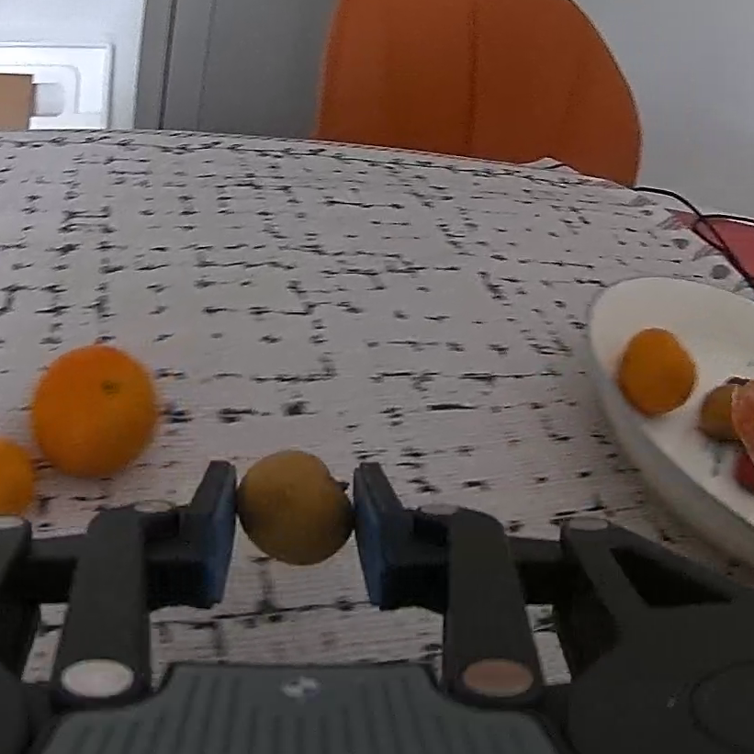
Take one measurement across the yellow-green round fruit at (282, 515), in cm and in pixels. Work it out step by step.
Physical span ≈ 2.1 cm
Opposite edges: (249, 538), (335, 481)
Span in the image = √((335 − 249)² + (538 − 481)²) = 103 px
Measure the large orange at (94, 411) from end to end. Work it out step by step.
Physical span ≈ 4.1 cm
Opposite edges: (94, 344), (94, 477)
Span in the image = 477 − 344 = 133 px
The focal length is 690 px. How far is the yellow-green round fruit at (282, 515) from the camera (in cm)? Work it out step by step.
Distance = focal length × physical span / span in the image = 690 × 2.1 / 103 = 14.1 cm
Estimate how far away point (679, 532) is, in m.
0.224
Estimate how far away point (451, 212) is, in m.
0.427
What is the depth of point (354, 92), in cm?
67.1
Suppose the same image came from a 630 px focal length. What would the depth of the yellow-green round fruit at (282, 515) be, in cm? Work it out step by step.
Distance = focal length × physical span / span in the image = 630 × 2.1 / 103 = 12.8 cm
